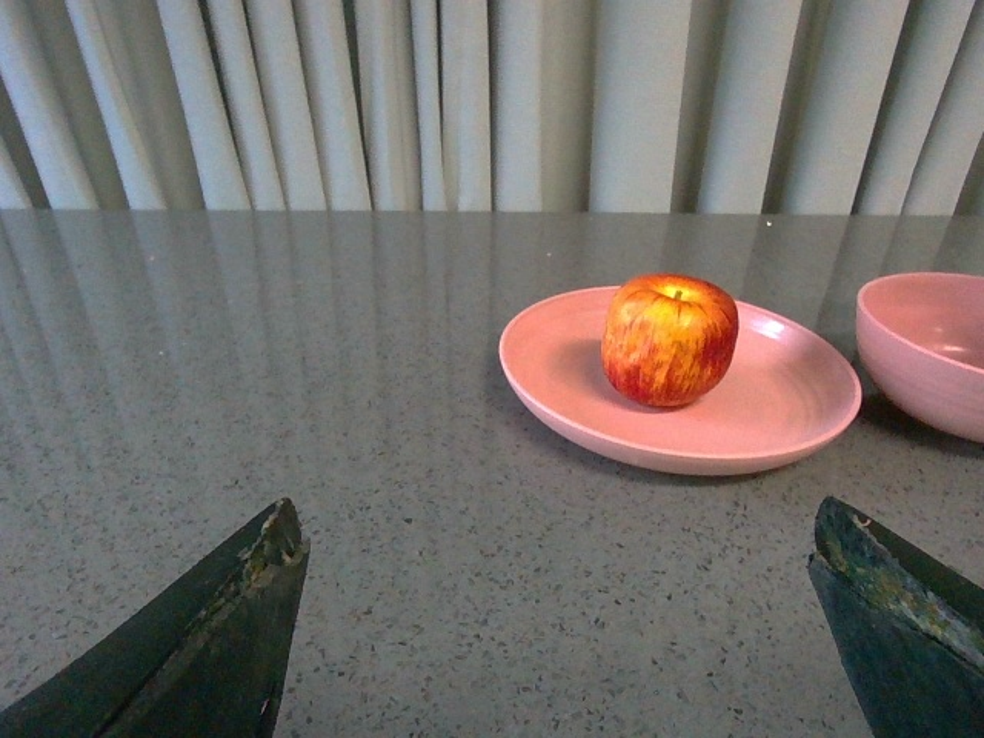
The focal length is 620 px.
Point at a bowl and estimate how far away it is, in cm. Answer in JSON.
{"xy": [920, 319], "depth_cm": 37.9}
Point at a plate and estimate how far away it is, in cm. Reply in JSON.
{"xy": [787, 395], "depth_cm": 34.6}
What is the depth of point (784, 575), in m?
0.24
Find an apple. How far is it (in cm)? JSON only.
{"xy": [671, 323], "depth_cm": 30.0}
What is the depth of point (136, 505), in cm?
27.2
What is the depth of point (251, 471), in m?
0.29
